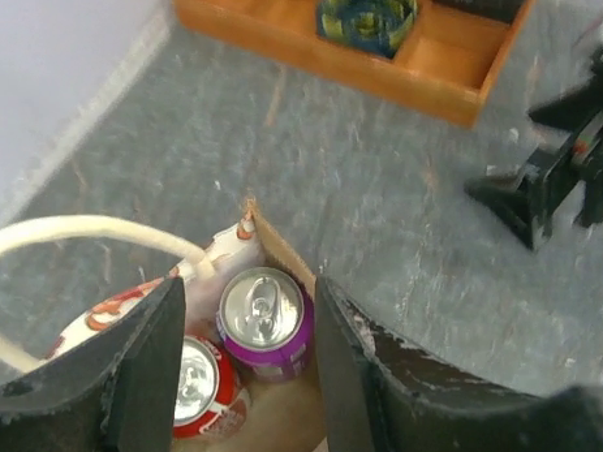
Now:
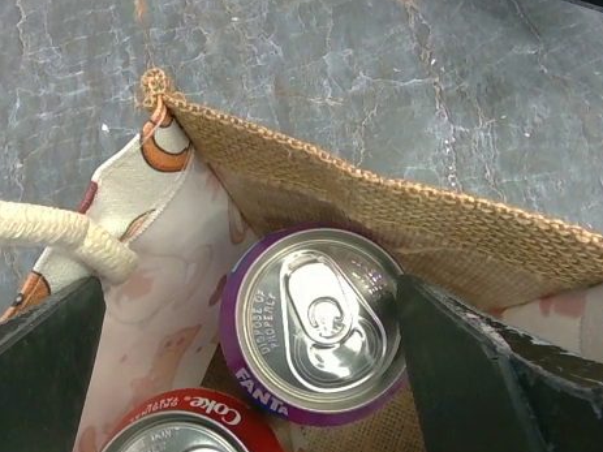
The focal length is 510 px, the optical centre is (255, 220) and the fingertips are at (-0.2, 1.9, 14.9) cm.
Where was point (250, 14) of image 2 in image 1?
[332, 151]
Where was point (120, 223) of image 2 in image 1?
[215, 256]
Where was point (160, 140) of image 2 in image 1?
[245, 226]
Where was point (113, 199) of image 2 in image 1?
[217, 247]
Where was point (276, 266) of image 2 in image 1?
[253, 279]
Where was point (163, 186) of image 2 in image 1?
[238, 245]
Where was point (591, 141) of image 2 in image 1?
[499, 315]
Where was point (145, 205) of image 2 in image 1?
[228, 251]
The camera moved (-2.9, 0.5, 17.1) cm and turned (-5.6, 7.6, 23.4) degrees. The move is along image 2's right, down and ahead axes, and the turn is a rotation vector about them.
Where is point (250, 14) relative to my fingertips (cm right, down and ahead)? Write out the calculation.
In image 1: (332, 151)
Lens distortion: small
With the camera's turn undone = (332, 151) rotated by (5.6, -7.6, -23.4) degrees = (222, 90)
Parallax in y = 90 - 14 = 76 px
Pixels from centre = 90 - 220 = -130 px
Depth = (focal length × move down - pixels from centre × move ahead) / parallax = (510 × 0.5 - (-130) × 17.1) / 76 = (255 - (-2223)) / 76 = 2478 / 76 = 32.6 cm
Right of the camera = (x - centre x) × depth / focal length = (250 - 255) × 32.6 / 510 = -0.3 cm
Down from the camera = (y - centre y) × depth / focal length = (14 - 220) × 32.6 / 510 = -13.2 cm
Offset = (right, down, depth) - fingertips = (-0.3, -13.2, 32.6) - (-0.2, 1.9, 14.9) = (-0.1, -15.1, 17.7) cm
Between the fingers? no
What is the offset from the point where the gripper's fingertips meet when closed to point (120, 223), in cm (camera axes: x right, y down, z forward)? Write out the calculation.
In image 1: (215, 256)
Lens distortion: too large to triangulate
Estimated depth ≈ 14.6 cm
Right of the camera = (x - centre x) × depth / focal length = (120 - 255) × 14.6 / 510 = -3.9 cm
Down from the camera = (y - centre y) × depth / focal length = (223 - 220) × 14.6 / 510 = 0.1 cm
Offset = (right, down, depth) - fingertips = (-3.9, 0.1, 14.6) - (-0.2, 1.9, 14.9) = (-3.7, -1.8, -0.3) cm
Between the fingers? maybe
